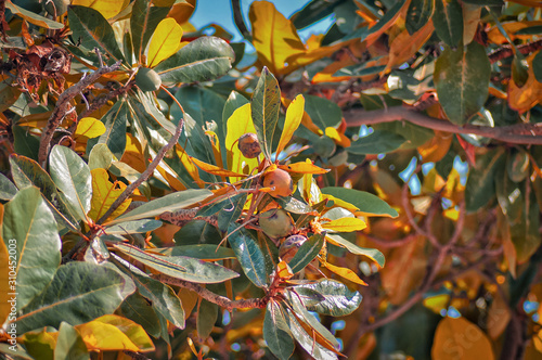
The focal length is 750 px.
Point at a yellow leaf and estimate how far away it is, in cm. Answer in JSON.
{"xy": [232, 137], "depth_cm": 62.9}
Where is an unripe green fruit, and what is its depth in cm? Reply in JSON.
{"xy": [275, 223], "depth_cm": 60.0}
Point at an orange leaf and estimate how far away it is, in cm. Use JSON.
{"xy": [292, 121], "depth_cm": 59.6}
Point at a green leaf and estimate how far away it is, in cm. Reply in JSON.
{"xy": [180, 266], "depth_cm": 54.8}
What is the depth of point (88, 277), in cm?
51.1
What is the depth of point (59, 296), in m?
0.513
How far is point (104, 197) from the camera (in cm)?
57.1
